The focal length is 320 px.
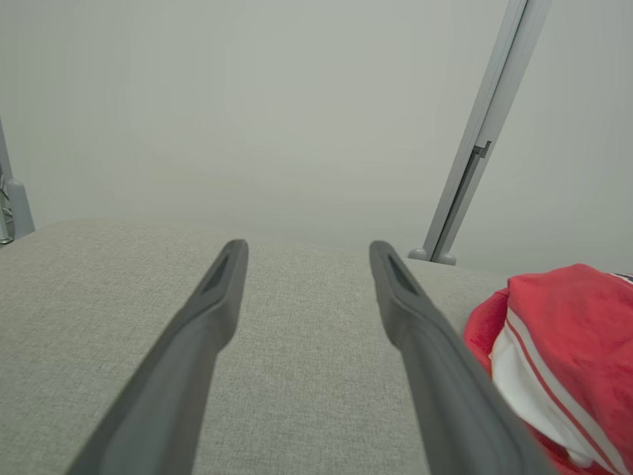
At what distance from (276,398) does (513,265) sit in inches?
28.78

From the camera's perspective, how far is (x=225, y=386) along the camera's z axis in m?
0.231

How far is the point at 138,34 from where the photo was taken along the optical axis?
0.595 meters

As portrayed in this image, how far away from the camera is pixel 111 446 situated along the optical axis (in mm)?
51

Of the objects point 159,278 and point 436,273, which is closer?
point 159,278

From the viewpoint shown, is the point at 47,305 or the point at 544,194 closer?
the point at 47,305

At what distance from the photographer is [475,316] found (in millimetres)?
312

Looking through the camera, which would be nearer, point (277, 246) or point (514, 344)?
point (514, 344)

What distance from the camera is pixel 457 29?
21.76 inches

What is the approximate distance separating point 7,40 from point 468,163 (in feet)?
3.224

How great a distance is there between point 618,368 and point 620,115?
26.24 inches

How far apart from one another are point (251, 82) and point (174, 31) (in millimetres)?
168

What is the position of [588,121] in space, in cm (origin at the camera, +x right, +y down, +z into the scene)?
(53.1, -22.6, 60.3)

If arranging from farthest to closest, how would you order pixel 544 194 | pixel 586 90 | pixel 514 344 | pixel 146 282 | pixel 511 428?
pixel 544 194
pixel 586 90
pixel 146 282
pixel 514 344
pixel 511 428

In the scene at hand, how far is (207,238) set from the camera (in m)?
0.427

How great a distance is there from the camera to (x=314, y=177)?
699 mm

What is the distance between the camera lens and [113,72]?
0.631 meters

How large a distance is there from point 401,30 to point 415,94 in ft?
0.373

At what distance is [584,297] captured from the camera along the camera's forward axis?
22.6 centimetres

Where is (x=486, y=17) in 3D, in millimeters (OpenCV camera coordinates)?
(299, -386, 540)

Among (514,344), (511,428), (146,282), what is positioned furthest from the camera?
(146,282)

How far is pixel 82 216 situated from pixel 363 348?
32.08 inches

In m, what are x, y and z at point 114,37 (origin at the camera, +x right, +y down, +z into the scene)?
(-0.390, -0.385, 0.600)
